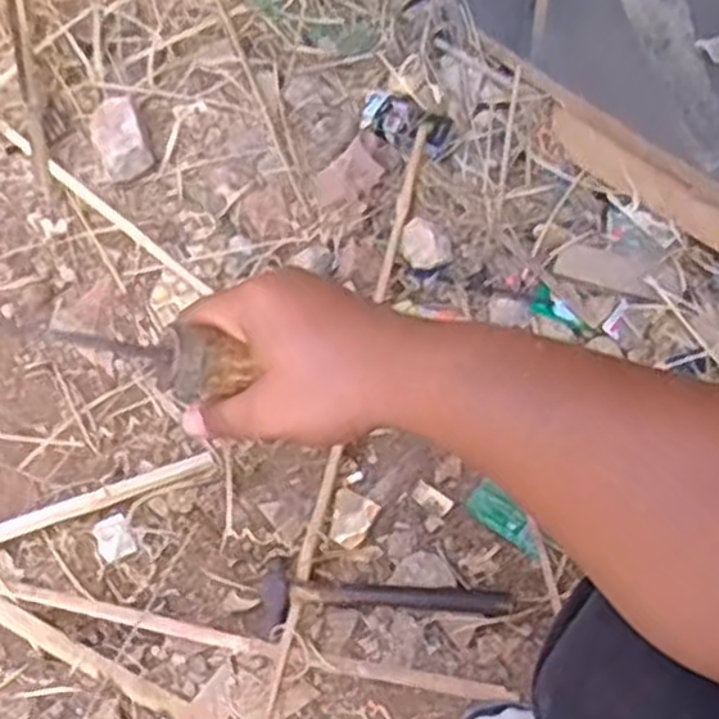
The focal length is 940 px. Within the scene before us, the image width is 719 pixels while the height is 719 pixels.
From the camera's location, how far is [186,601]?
0.890 meters

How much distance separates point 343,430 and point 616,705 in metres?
0.174

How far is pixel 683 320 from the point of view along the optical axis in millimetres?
1000

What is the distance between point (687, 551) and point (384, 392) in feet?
0.475

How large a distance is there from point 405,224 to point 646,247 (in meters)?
0.276

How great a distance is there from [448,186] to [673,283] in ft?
0.961

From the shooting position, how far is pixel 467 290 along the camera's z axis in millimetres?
1075

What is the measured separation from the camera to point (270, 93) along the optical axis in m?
1.260

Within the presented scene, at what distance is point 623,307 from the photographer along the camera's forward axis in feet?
3.330

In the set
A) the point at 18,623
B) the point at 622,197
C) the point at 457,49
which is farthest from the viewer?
the point at 457,49

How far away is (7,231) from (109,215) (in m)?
0.146

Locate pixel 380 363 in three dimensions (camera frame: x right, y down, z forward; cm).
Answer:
(1.0, 0.3, 41.0)

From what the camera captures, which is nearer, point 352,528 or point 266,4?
point 352,528

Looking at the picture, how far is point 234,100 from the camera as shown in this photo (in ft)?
4.172

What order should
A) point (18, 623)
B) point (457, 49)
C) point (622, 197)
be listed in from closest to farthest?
1. point (18, 623)
2. point (622, 197)
3. point (457, 49)

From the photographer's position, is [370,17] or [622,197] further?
[370,17]

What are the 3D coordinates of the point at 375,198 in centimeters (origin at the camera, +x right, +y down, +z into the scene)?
(2.1, -18.4, 114.4)

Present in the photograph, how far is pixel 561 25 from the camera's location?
1.135m

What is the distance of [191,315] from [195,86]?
3.012 feet

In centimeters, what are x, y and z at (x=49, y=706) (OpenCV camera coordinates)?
(-28.2, 31.7, 83.7)

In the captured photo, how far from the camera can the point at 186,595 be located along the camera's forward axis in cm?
89.5

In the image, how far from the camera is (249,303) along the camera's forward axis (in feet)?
1.463
